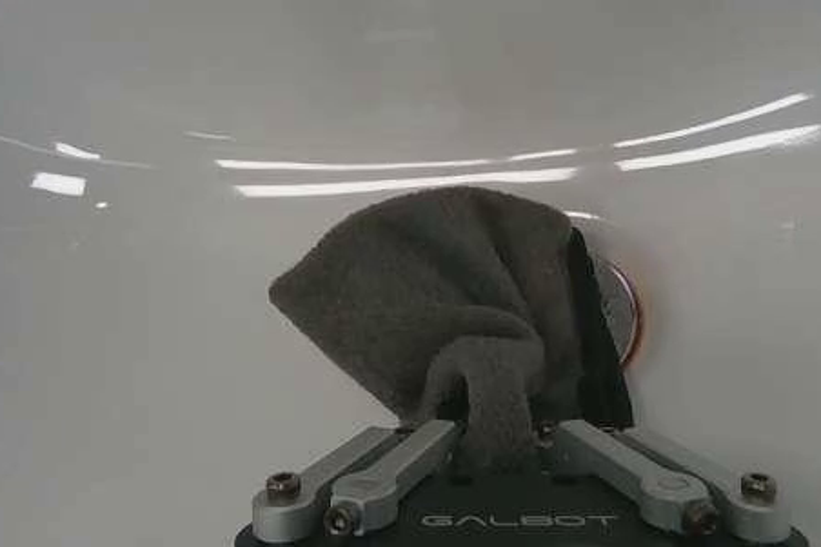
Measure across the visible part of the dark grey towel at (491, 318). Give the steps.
True size ≈ 8.0 cm
Edge pixels: (342, 370), (595, 283)
Size in the image = √((595 − 342)² + (370 − 283)²) = 268 px
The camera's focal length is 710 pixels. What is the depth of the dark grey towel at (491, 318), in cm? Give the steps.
Depth = focal length × true size / size in the image = 710 × 8.0 / 268 = 21.2 cm
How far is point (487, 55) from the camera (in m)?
0.235
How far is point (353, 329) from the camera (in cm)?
20.2
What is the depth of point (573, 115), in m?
0.239
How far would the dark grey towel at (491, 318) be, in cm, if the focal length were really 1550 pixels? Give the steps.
Depth = focal length × true size / size in the image = 1550 × 8.0 / 268 = 46.3 cm
